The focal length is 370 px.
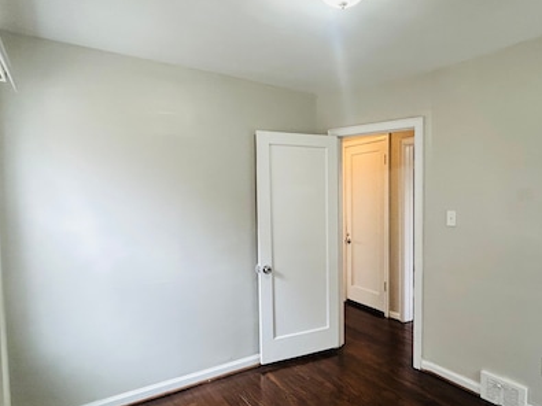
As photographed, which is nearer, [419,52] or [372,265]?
[419,52]

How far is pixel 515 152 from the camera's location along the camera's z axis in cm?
221

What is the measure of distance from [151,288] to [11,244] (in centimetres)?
85

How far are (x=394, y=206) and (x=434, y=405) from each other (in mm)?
2221

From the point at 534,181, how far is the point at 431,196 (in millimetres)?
777

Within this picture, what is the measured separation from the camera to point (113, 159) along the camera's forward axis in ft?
8.93

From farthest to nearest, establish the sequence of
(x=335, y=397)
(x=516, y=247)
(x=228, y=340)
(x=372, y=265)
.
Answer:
(x=372, y=265)
(x=228, y=340)
(x=335, y=397)
(x=516, y=247)

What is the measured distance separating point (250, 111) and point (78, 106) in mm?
1224

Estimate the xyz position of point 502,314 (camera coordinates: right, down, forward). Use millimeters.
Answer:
(1563, 754, 2283)

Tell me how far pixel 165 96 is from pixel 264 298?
1750mm

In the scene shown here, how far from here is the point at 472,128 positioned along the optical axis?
2471 millimetres

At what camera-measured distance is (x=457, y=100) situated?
8.43ft

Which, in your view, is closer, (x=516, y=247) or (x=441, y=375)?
(x=516, y=247)

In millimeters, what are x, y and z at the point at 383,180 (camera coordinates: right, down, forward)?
(1327, -262, 4201)

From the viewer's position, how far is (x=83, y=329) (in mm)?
2650

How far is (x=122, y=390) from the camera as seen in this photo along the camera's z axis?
2779 millimetres

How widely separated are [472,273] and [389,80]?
170cm

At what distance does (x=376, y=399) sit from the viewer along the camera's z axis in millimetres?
2527

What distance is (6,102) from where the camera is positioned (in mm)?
2443

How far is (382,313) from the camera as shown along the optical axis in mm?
4263

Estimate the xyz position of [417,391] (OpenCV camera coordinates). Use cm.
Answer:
(109, 139, 258)

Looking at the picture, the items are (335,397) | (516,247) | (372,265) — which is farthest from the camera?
(372,265)

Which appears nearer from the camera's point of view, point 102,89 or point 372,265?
point 102,89
